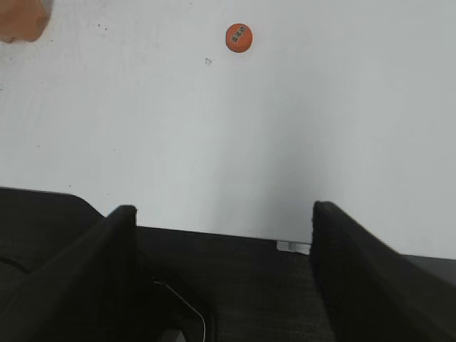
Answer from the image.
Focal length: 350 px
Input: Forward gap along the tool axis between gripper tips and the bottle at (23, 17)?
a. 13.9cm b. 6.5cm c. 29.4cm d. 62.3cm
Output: c
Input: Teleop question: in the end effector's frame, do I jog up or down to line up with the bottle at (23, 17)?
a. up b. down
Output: a
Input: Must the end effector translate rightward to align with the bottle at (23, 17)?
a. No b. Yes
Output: a
